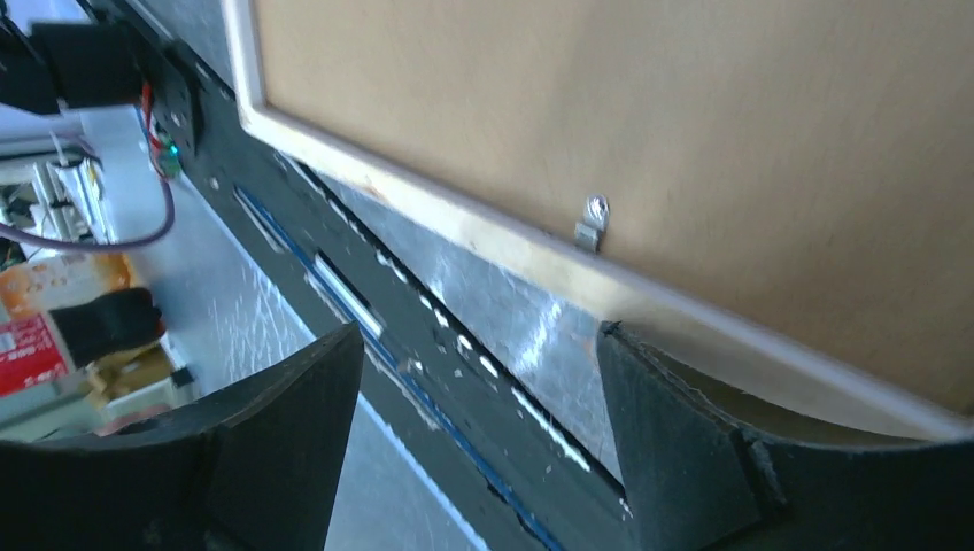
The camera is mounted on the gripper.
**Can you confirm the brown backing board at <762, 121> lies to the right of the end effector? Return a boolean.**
True

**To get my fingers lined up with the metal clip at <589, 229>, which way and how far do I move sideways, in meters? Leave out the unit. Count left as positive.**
-0.036

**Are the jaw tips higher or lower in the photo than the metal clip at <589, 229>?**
Lower

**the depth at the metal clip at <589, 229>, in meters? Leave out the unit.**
0.164

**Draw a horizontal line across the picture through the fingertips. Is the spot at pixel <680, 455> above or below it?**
Below

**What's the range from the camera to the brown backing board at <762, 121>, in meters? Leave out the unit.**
0.120

